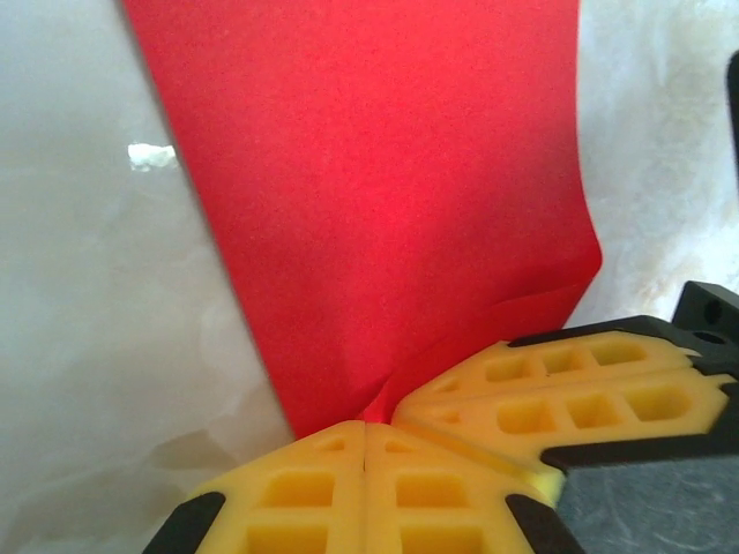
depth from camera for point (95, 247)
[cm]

6.0 cm.

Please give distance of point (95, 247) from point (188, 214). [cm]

I get 1.3 cm.

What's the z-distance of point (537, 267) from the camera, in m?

About 0.118 m.

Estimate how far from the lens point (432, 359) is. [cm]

9.8 cm or so.

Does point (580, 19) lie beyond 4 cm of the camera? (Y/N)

Y

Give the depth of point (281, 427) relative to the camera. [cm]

It's 8.8 cm away.

